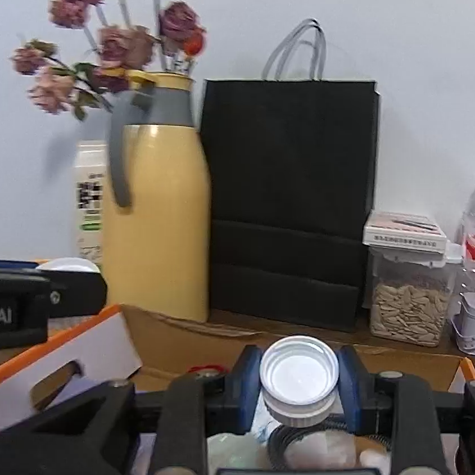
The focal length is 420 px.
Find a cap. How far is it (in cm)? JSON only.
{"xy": [299, 370], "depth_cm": 12.4}
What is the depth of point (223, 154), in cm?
56.7
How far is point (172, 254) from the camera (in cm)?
46.4
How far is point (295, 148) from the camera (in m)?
0.53
